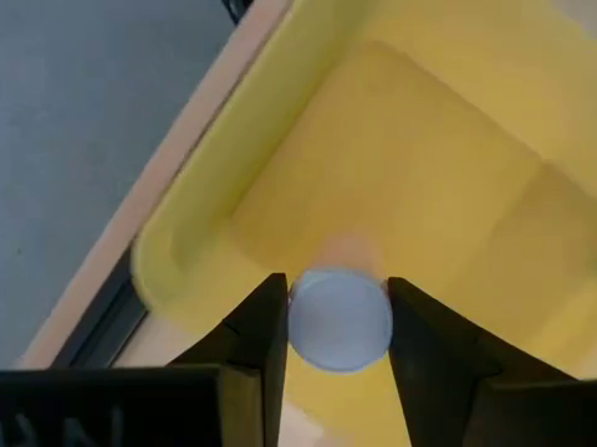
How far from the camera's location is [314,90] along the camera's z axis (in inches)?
6.45

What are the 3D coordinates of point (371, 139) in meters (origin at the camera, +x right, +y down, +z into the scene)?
(0.030, -0.035, 0.166)

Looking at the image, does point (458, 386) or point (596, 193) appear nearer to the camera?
point (458, 386)

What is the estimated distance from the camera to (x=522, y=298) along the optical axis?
0.560ft

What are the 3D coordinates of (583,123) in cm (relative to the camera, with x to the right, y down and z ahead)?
(11.6, -4.1, 16.0)

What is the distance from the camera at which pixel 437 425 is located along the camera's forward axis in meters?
0.070

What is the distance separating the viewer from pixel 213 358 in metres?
0.063

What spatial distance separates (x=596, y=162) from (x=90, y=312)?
21.9 centimetres

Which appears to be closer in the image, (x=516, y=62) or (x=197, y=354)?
(x=197, y=354)

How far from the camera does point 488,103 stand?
0.161 metres

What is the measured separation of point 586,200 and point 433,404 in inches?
5.53

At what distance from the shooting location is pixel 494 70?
0.524ft

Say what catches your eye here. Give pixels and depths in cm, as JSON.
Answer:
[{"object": "white-capped medicine bottle", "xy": [338, 320], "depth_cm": 9.3}]

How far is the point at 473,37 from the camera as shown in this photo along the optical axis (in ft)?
0.520

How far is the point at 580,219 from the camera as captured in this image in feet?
0.543

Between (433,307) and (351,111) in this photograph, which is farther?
(351,111)

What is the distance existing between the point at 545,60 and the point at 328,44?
0.087 meters

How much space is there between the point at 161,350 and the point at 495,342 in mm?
156
